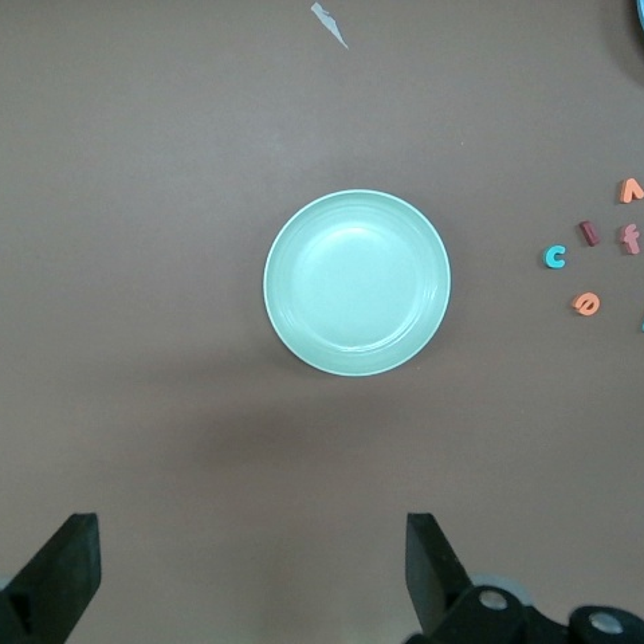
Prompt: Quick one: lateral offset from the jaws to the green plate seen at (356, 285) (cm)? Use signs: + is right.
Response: 8.5

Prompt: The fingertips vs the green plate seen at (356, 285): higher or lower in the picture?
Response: lower

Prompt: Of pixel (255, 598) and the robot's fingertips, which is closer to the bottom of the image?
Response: pixel (255, 598)

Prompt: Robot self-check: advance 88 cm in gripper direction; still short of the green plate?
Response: no

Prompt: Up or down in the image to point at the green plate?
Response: up

